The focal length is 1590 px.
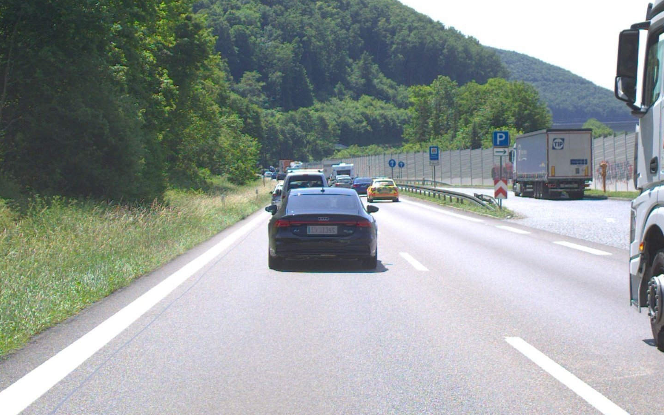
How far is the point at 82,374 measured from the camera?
1249 cm

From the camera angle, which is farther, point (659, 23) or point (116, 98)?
point (116, 98)

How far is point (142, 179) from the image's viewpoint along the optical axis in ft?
175

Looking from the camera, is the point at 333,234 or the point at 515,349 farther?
the point at 333,234

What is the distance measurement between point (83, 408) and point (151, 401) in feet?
1.78

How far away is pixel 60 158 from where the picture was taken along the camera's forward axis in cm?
4662

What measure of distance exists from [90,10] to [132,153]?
440 centimetres

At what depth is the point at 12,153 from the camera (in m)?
46.1

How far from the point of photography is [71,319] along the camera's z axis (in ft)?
54.9

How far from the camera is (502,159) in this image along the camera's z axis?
6207 centimetres

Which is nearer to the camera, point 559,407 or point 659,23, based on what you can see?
point 559,407

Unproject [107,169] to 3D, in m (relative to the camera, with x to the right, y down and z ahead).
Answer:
(-6.57, -1.11, 46.32)

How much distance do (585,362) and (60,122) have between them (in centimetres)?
3372

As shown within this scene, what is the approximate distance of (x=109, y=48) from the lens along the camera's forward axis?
48.5 meters

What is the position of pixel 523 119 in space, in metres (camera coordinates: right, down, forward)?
(7.47, -3.42, 61.86)

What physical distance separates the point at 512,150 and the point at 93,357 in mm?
49217

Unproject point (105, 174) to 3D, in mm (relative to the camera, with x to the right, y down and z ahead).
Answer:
(-6689, -964, 46783)

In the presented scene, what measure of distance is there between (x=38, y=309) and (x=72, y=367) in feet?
12.3

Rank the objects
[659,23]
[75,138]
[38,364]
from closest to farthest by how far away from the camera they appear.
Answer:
1. [38,364]
2. [659,23]
3. [75,138]

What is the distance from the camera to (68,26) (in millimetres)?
47807

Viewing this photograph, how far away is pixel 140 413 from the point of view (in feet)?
34.2

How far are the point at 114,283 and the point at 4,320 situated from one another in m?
7.34

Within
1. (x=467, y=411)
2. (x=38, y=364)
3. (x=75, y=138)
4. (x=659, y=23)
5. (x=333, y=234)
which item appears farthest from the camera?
(x=75, y=138)
